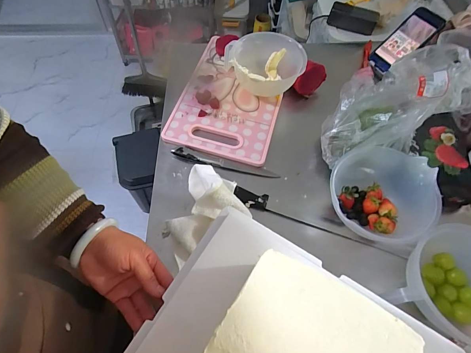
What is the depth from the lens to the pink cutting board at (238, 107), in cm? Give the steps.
Opposite edges: (216, 37), (162, 139)
Actual span parallel to the image plane ≈ 26.8 cm
Span in the image = √((216 − 162)² + (139 − 37)²) = 115 px
Focal length ≈ 300 px
Depth = focal length × actual span ÷ span in the image = 300 × 26.8 ÷ 115 = 69.9 cm
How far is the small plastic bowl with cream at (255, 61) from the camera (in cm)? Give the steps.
Opposite edges: (224, 62), (307, 62)
Actual span parallel to the image plane ≈ 18.8 cm
Span in the image = 307 − 224 = 83 px
Depth = focal length × actual span ÷ span in the image = 300 × 18.8 ÷ 83 = 68.0 cm
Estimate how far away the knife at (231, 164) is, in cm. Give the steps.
Opposite edges: (170, 150), (277, 178)
Actual span parallel to the image plane ≈ 22.2 cm
Span in the image = √((277 − 170)² + (178 − 150)²) = 111 px
Depth = focal length × actual span ÷ span in the image = 300 × 22.2 ÷ 111 = 60.0 cm
